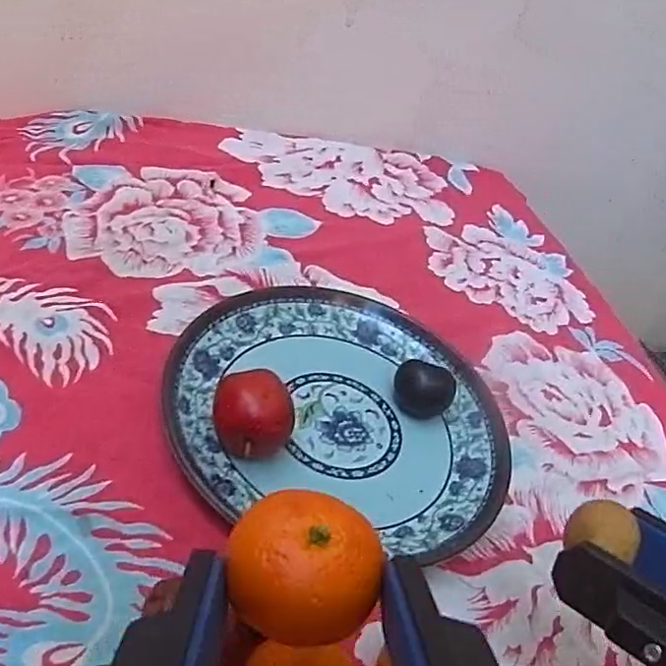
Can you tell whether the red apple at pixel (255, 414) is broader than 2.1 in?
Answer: No.
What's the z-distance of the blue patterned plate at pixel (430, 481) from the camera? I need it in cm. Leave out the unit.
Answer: 24.3
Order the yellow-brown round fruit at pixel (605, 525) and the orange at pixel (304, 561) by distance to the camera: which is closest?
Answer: orange
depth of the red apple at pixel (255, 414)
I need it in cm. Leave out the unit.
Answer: 21.3
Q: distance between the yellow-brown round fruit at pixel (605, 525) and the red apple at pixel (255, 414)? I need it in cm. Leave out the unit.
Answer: 12.2
